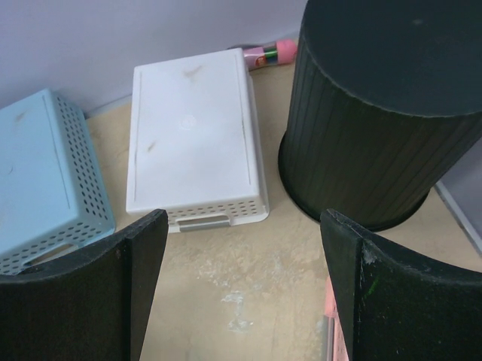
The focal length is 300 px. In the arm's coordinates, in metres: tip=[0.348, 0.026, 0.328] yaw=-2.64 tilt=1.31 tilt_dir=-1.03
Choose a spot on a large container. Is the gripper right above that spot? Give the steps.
Large container: at (385, 109)
Where the gripper would land: (275, 279)
Gap right in the picture ≈ 0.096 m
Gap up in the picture ≈ 0.085 m
Picture right, in the arm's axes = (cos(yaw), sin(yaw)) = (cos(-2.64), sin(-2.64)) = (-0.877, -0.481)
Picture up, in the arm's axes = (-sin(yaw), cos(yaw)) = (0.481, -0.877)
Move = gap right · picture right + gap up · picture up = 0.096 · (-0.877, -0.481) + 0.085 · (0.481, -0.877) = (-0.043, -0.121) m
New position = tip + move = (0.348, 0.026) + (-0.043, -0.121) = (0.305, -0.095) m
Length of the move = √((-0.043)² + (-0.121)²) = 0.128 m
Lined up (within 0.02 m)? 0.128 ≥ 0.02, so no
